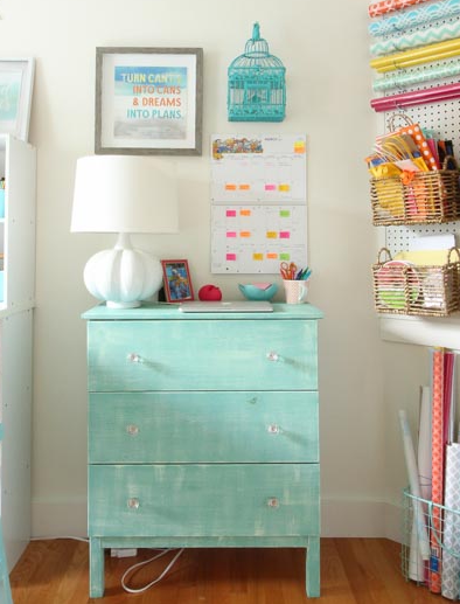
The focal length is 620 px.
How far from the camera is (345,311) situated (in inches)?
101

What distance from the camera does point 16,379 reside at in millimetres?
2350

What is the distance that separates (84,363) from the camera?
101 inches

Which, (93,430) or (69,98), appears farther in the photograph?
(69,98)

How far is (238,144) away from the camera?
2.53 metres

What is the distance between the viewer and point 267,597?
2107mm

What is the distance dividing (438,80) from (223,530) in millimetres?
1816

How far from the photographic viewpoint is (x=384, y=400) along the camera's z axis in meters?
2.57

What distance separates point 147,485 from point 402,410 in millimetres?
992

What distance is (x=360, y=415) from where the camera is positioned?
2.57m

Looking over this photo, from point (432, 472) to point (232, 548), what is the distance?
853mm

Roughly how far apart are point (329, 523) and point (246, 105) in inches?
68.7

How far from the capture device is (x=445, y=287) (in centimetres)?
217

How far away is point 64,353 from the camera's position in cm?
255

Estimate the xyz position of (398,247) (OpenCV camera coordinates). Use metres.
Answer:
(0.67, -0.22, 2.47)

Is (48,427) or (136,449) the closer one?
(136,449)

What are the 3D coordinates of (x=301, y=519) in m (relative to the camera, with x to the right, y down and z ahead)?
(0.24, 0.73, 2.07)

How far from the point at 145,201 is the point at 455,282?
1138 millimetres

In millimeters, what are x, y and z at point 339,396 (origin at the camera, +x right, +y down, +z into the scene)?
(455, 395, 2574)

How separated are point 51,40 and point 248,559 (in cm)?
222
